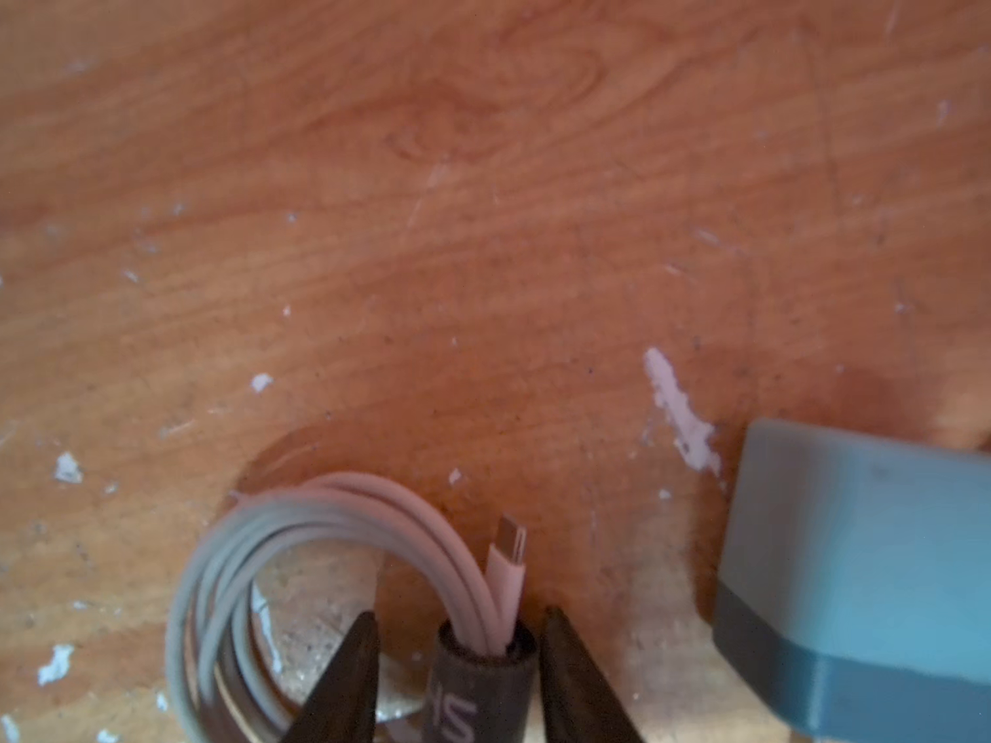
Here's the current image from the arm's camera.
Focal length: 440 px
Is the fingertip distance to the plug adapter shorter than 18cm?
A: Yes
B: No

A

